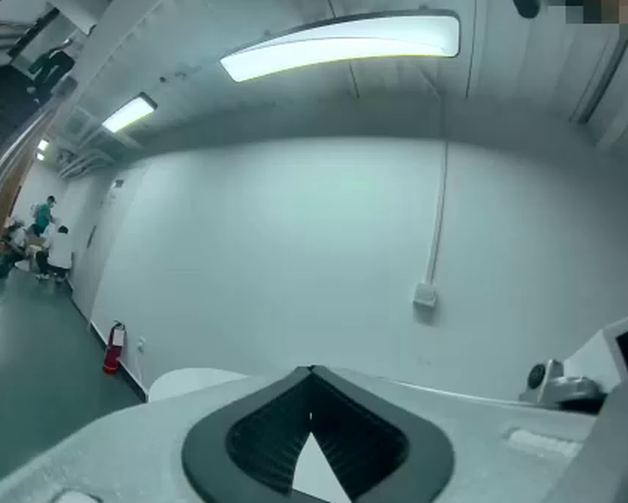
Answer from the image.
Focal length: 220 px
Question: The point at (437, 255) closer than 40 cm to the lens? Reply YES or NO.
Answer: NO

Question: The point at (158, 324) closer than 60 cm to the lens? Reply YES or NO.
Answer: NO

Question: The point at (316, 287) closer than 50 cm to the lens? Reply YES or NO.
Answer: NO

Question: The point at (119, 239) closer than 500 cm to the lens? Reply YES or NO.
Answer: YES

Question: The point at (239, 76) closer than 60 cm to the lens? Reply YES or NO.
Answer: NO

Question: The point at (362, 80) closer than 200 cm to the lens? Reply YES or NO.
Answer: YES

